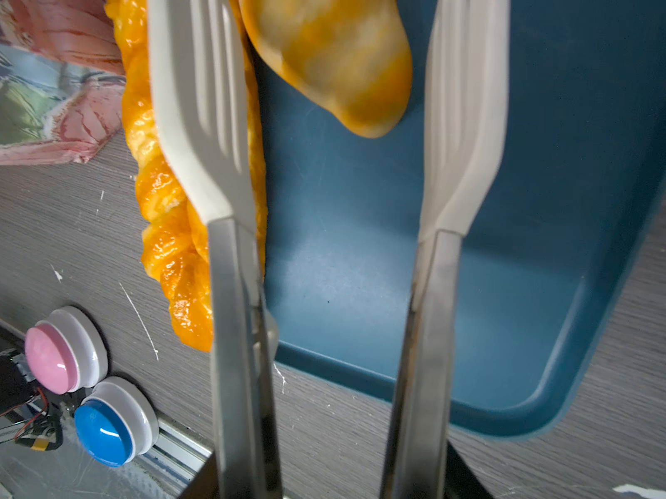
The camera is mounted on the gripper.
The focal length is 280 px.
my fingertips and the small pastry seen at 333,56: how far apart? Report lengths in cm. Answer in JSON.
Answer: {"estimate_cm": 12.5}
